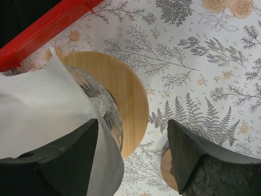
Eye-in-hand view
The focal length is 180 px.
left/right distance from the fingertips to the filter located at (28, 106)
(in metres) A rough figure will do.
0.08 metres left
